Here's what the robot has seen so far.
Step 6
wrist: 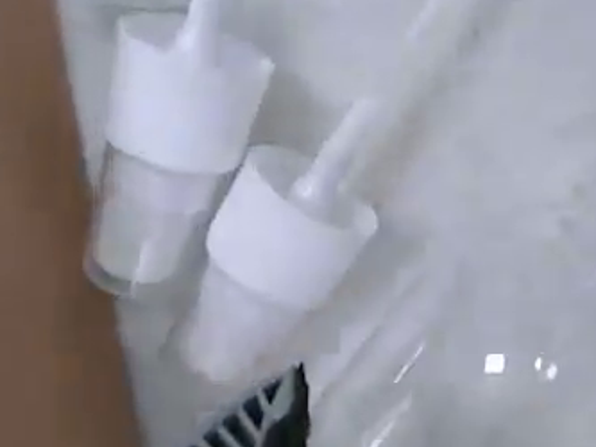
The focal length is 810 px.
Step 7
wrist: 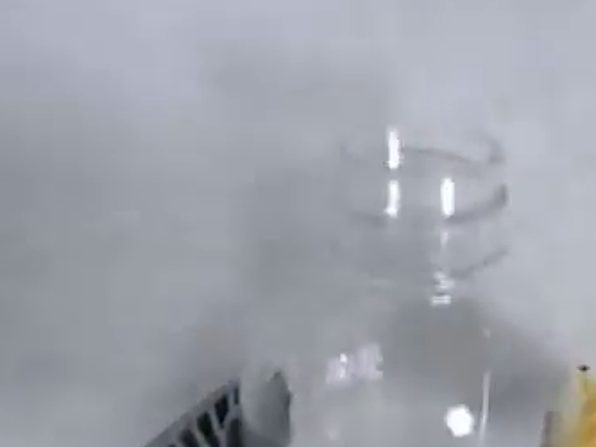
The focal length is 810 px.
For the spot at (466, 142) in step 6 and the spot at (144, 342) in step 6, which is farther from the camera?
The spot at (144, 342) in step 6
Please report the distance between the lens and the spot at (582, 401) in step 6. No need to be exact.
16 cm
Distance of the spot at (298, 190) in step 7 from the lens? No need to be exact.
11 cm
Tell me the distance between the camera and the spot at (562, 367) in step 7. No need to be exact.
13 cm
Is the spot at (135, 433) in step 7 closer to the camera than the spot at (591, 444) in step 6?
Yes
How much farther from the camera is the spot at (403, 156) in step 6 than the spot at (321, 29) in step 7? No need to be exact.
5 cm
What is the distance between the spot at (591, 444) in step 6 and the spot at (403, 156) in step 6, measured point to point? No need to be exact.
7 cm
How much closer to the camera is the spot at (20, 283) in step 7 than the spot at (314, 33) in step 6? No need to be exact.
3 cm
